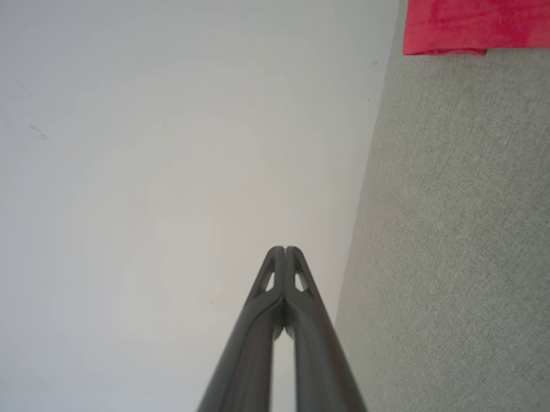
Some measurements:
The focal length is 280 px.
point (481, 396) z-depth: 16.5 centimeters
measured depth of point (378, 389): 31.7 centimeters
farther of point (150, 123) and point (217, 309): point (217, 309)
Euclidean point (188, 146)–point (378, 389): 52.5 centimeters
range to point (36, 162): 56.7 centimeters
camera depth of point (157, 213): 64.4 centimeters
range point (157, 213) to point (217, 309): 30.2 centimeters
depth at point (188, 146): 58.9 centimeters
